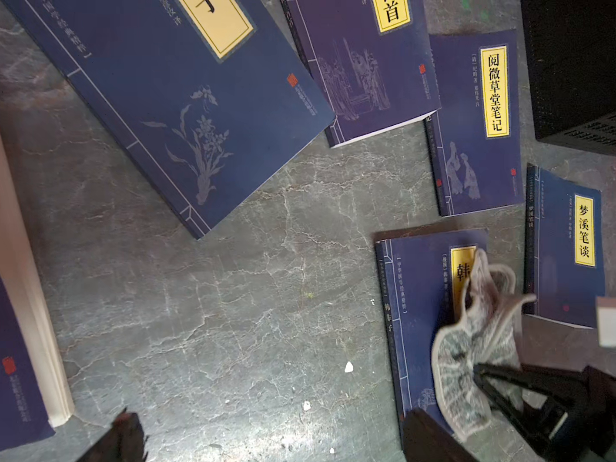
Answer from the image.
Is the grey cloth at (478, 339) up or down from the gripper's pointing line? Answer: down
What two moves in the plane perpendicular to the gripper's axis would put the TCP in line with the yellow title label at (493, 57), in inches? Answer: right by 10 in / up by 5 in
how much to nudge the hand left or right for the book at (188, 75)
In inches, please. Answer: left by 2 in
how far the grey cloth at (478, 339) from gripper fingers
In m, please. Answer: 0.27 m
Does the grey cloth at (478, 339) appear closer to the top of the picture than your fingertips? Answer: yes
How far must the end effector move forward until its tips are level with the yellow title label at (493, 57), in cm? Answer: 33 cm
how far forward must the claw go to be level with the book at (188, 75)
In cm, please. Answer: 17 cm
